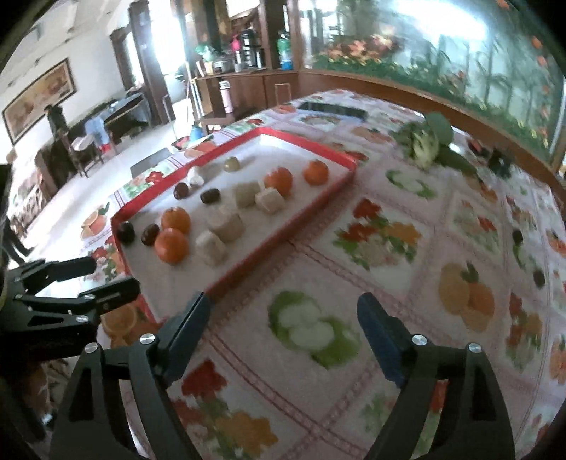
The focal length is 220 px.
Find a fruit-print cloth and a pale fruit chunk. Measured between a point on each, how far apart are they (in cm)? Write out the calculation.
Fruit-print cloth: at (283, 377), depth ≈ 14.1 cm
Pale fruit chunk: at (225, 222), depth ≈ 20.9 cm
Gap across the image ≈ 13.4 cm
Depth gap = 20.9 − 14.1 = 6.8 cm
Distance = √(gap across the image² + depth gap²) = √(13.4² + 6.8²) = 15.0 cm
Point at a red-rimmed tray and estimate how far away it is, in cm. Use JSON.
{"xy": [264, 149], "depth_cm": 34.8}
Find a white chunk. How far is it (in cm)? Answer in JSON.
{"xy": [211, 248], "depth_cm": 19.6}
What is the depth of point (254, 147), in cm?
35.8
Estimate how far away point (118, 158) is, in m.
2.361
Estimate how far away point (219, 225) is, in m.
0.208
